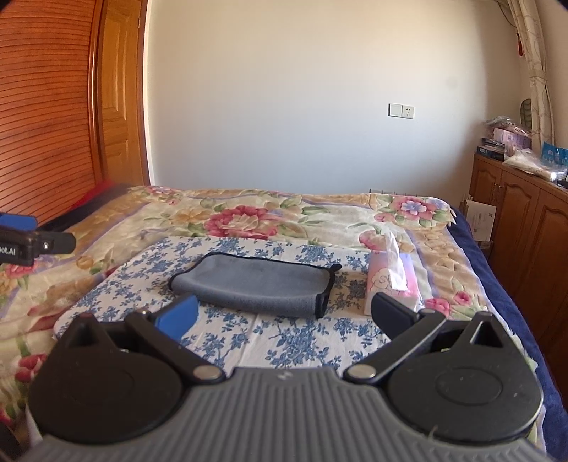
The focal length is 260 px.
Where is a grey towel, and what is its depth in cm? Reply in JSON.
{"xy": [253, 284], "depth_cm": 49.4}
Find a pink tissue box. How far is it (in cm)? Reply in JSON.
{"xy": [377, 278], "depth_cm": 42.9}
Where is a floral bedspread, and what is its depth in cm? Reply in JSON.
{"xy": [133, 222], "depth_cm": 81.1}
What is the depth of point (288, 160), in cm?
174.0
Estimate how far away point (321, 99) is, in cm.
152.9
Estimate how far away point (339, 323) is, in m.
0.402
